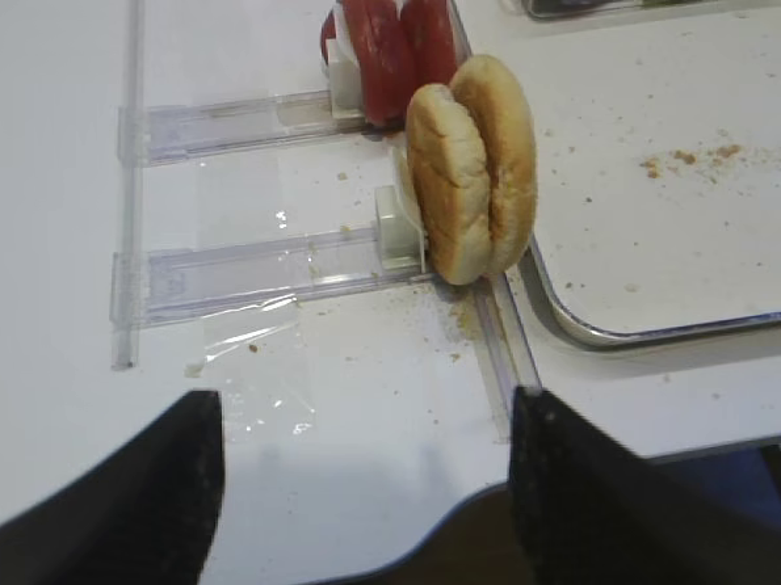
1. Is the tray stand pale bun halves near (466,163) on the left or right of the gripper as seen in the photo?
Right.
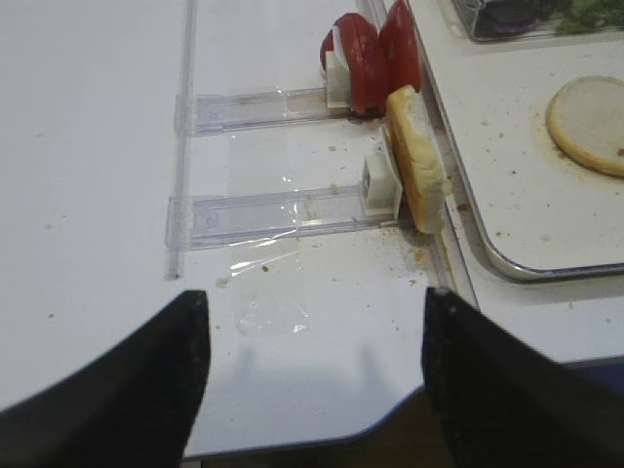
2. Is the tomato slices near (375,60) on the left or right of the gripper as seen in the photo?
Right.
